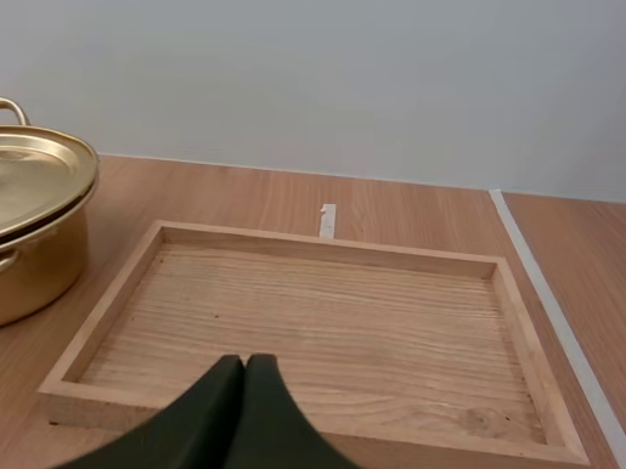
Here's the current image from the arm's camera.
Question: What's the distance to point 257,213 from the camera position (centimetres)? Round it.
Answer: 41 cm.

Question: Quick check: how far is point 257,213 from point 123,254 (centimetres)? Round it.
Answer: 12 cm.

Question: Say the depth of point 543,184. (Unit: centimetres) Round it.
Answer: 47 cm.

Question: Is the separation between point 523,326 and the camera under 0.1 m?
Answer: No.

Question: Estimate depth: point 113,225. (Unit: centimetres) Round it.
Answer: 38 cm.

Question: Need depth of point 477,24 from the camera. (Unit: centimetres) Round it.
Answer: 40 cm.

